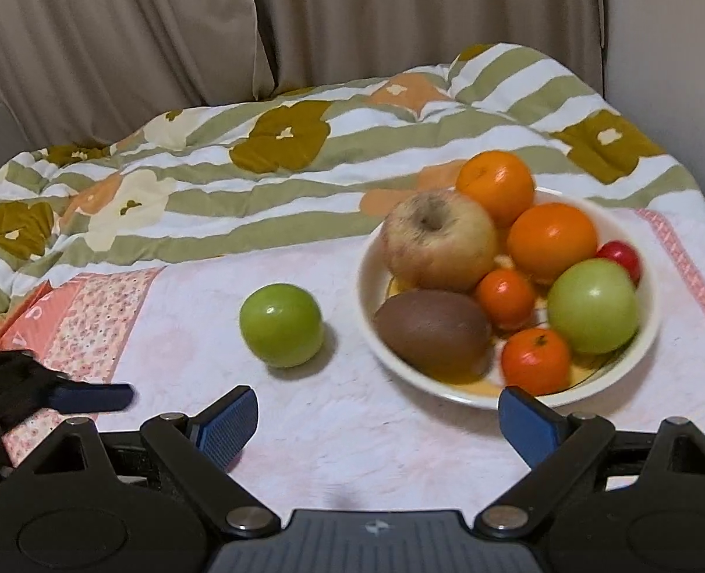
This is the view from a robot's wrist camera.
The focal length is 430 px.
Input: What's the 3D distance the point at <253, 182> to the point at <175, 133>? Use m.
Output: 0.501
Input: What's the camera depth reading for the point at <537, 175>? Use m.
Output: 0.651
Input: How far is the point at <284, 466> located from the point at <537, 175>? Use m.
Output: 0.613
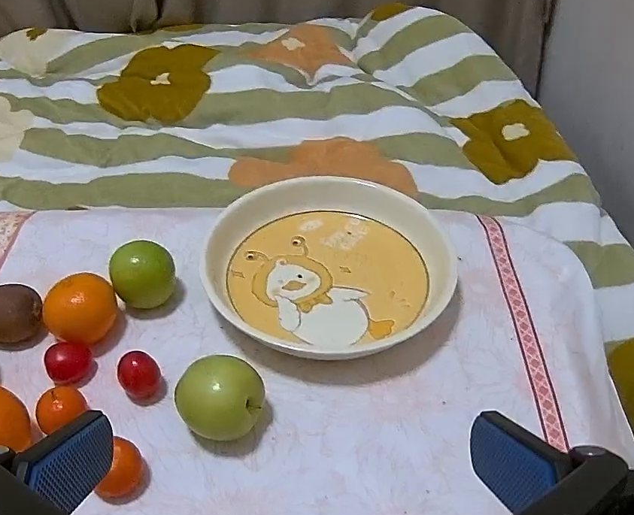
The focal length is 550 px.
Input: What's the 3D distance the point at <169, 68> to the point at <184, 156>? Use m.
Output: 0.294
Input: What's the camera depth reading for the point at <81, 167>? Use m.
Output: 0.906
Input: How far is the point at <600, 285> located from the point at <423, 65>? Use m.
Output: 0.647
